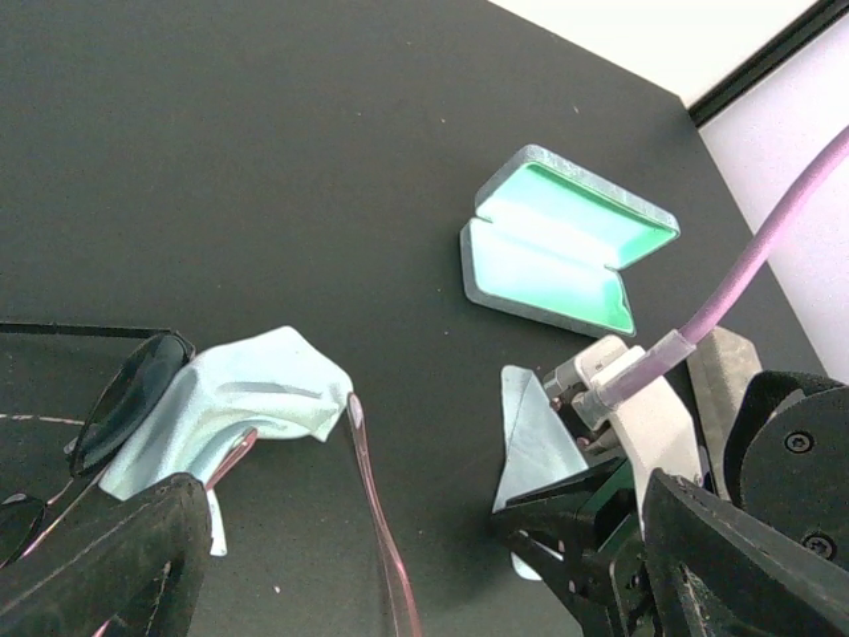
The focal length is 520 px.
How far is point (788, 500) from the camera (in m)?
0.127
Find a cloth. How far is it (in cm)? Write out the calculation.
Position in the image: (269, 384)
Opposite edges: (124, 444), (341, 369)
Size in pixels = sqrt((341 - 124)^2 + (444 - 369)^2) = 230 px
Real size: about 11.1 cm
Distance = focal length * real size / size in pixels = 520 * 11.1 / 230 = 25.1 cm
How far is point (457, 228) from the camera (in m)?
0.392
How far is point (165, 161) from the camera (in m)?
0.289
